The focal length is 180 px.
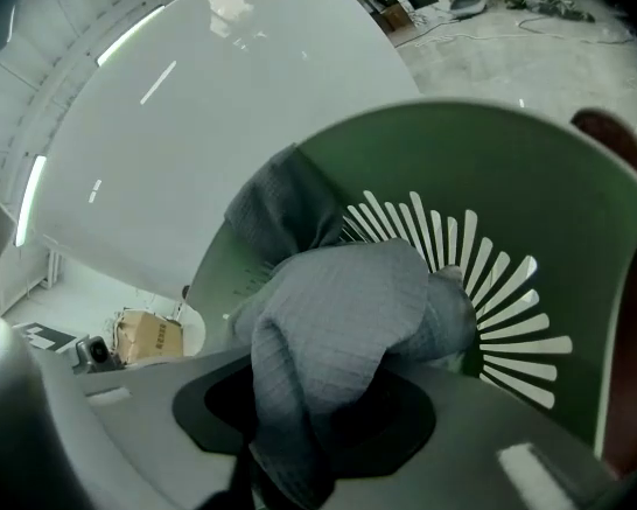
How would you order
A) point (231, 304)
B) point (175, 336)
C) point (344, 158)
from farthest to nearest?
1. point (175, 336)
2. point (231, 304)
3. point (344, 158)

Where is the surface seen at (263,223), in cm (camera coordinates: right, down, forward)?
(-6.0, -3.5, 18.5)

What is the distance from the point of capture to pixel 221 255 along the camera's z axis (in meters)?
0.211

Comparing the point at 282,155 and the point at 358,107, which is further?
the point at 358,107

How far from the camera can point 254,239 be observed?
0.202m

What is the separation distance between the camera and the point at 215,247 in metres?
0.202

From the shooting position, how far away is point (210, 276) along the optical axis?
213mm

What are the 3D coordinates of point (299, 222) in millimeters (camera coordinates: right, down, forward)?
(-20, -34, 180)

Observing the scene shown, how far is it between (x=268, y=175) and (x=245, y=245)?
0.107m

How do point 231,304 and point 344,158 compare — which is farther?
point 231,304

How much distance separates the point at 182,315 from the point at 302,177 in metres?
2.289

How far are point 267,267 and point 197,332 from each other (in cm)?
134.4

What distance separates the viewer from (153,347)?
106.2cm

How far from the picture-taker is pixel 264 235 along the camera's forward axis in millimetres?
196

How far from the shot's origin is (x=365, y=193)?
5.33 inches

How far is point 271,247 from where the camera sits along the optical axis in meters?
0.209

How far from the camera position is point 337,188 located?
0.479ft

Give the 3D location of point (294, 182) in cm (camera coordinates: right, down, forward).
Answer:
(-2.1, -6.4, 14.8)

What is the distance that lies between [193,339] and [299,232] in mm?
1555

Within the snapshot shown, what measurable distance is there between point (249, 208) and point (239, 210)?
0.040 feet

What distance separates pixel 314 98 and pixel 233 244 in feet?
0.870

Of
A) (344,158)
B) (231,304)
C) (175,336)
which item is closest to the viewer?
(344,158)
